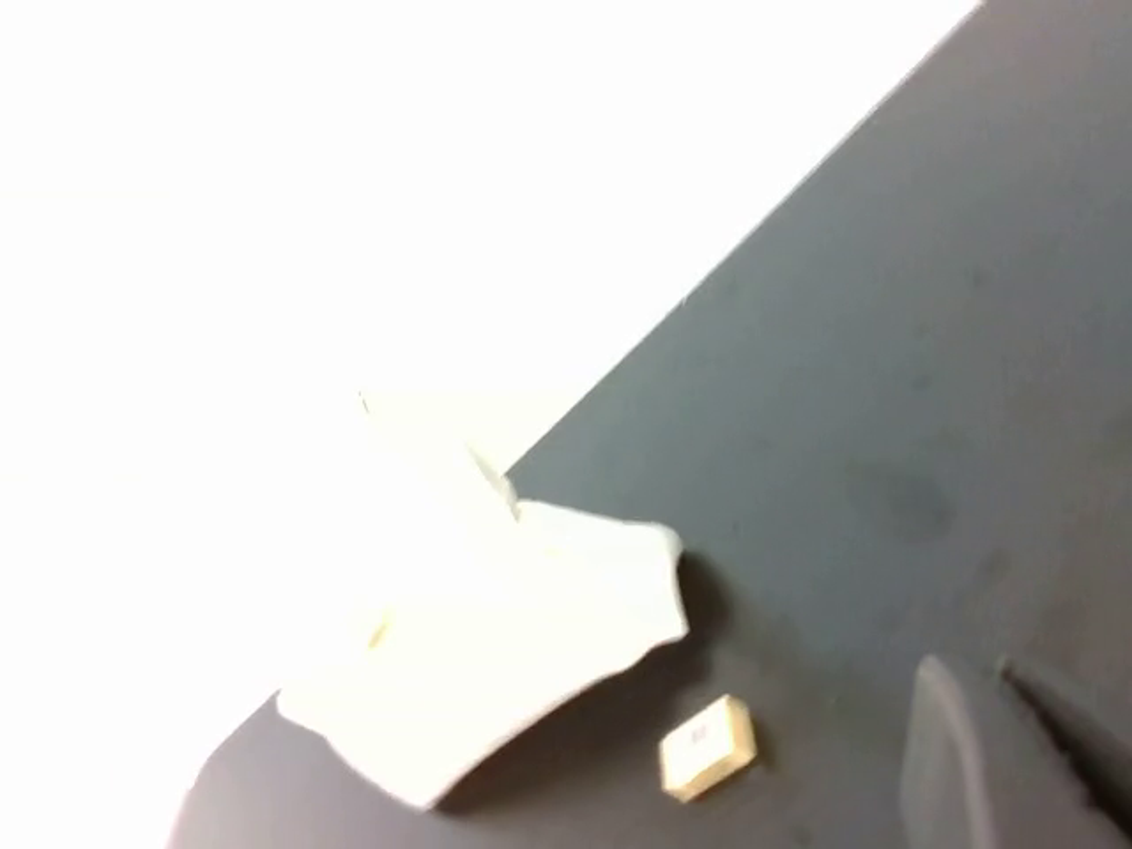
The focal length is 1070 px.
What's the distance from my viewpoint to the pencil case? 485 mm, roughly.
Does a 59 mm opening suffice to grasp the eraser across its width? yes
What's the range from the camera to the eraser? 402 mm from the camera.
